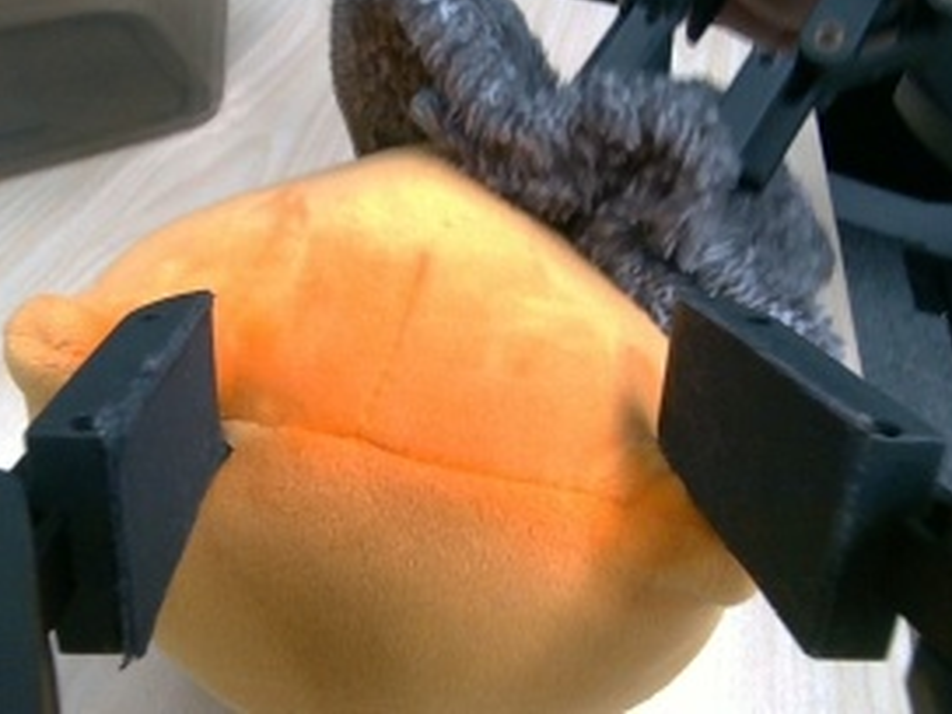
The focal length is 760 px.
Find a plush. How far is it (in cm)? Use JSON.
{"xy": [460, 558], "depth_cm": 9.0}
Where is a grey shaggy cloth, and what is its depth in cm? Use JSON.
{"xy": [603, 148], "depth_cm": 12.7}
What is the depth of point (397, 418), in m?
0.094
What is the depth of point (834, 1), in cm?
14.3
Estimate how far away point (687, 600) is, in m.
0.094
